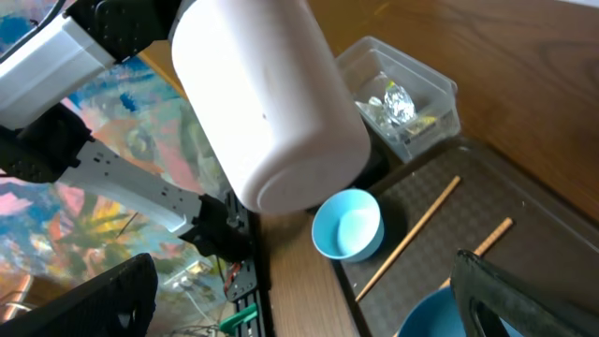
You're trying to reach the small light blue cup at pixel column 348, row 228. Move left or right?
Right

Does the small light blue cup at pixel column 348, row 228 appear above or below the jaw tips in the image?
Above

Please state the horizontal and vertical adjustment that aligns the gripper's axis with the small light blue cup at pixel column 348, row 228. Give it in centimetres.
Right 8.6 centimetres / down 24.1 centimetres

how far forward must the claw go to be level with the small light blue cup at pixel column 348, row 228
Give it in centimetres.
35.7 centimetres

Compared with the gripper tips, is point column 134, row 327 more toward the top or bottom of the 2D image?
Bottom

